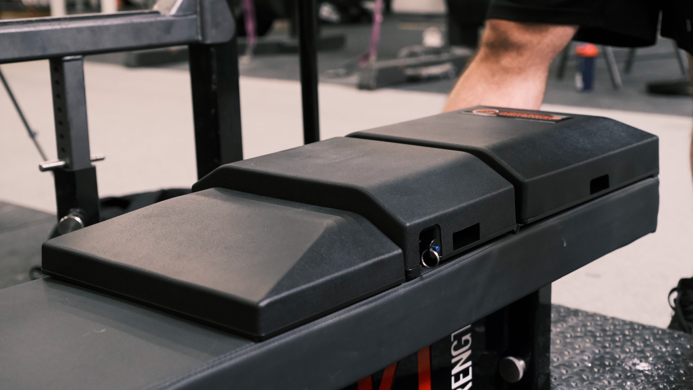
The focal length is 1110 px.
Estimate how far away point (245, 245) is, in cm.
102.5
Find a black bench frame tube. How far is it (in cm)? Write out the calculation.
Position in the image: (73, 140)
Edges: (64, 57), (85, 225)
Apparent span = √((85 − 64)² + (225 − 57)²) = 169 px
Actual span ≈ 21.4 cm
Depth = focal length × actual span ÷ apparent span = 1110 × 21.4 ÷ 169 = 140.6 cm
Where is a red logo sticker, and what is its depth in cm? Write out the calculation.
Position in the image: (518, 115)
Edges: (460, 111), (571, 116)
Apparent span = √((571 − 460)² + (116 − 111)²) = 111 px
Actual span ≈ 13.3 cm
Depth = focal length × actual span ÷ apparent span = 1110 × 13.3 ÷ 111 = 133.0 cm
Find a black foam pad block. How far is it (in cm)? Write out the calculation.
Position in the image: (231, 260)
Edges: (45, 252), (402, 268)
Apparent span = √((402 − 45)² + (268 − 252)²) = 357 px
Actual span ≈ 32.8 cm
Depth = focal length × actual span ÷ apparent span = 1110 × 32.8 ÷ 357 = 102.0 cm
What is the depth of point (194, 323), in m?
0.984
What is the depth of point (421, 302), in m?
1.052
